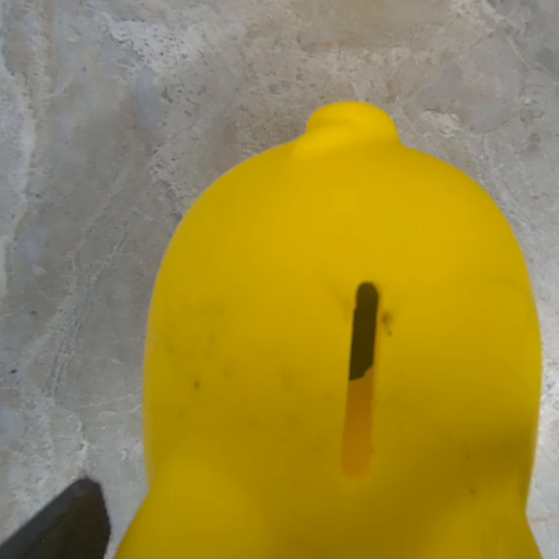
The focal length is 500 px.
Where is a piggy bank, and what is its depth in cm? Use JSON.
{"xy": [345, 342], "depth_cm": 9.0}
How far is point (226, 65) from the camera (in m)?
0.183
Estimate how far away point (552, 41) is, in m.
0.187
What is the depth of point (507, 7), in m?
0.186
